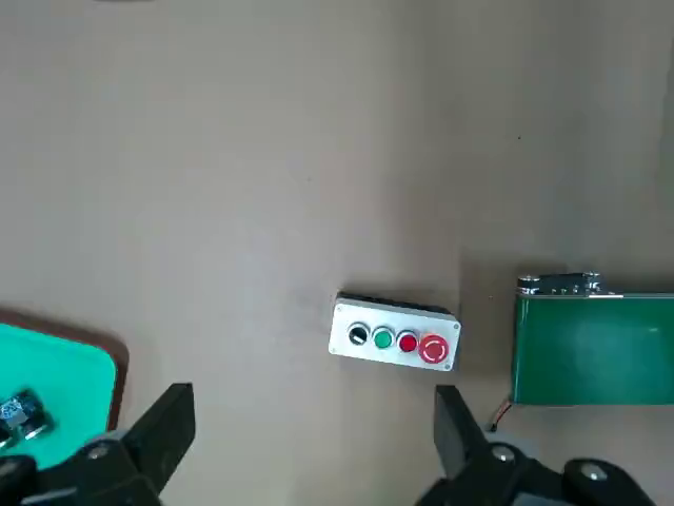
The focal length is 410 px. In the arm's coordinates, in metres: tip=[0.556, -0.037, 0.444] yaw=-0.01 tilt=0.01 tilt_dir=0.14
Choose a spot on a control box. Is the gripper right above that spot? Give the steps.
Control box: pixel (373, 329)
Where the gripper would land: (335, 255)
Offset right in the picture ≈ 0.051 m
Offset up in the picture ≈ -0.092 m
Picture right, in the arm's axes = (cos(yaw), sin(yaw)) = (cos(-0.01), sin(-0.01)) = (1.000, -0.010)
Picture up, in the arm's axes = (-sin(yaw), cos(yaw)) = (0.010, 1.000)
Move = offset right × picture right + offset up × picture up = 0.051 × (1.000, -0.010) + (-0.092) × (0.010, 1.000) = (0.050, -0.093) m
New position = tip + move = (0.556, -0.037) + (0.050, -0.093) = (0.606, -0.130) m
Distance to move = √(0.050² + (-0.093)²) = 0.106 m
Lined up (within 0.02 m)? 0.106 ≥ 0.02, so no
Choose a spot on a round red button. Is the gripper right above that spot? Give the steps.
Round red button: pixel (434, 348)
Where the gripper would land: (335, 255)
Offset right in the picture ≈ 0.129 m
Offset up in the picture ≈ -0.112 m
Picture right, in the arm's axes = (cos(yaw), sin(yaw)) = (cos(-0.01), sin(-0.01)) = (1.000, -0.010)
Picture up, in the arm's axes = (-sin(yaw), cos(yaw)) = (0.010, 1.000)
Move = offset right × picture right + offset up × picture up = 0.129 × (1.000, -0.010) + (-0.112) × (0.010, 1.000) = (0.128, -0.113) m
New position = tip + move = (0.556, -0.037) + (0.128, -0.113) = (0.684, -0.150) m
Distance to move = √(0.128² + (-0.113)²) = 0.171 m
Lined up (within 0.02 m)? 0.171 ≥ 0.02, so no
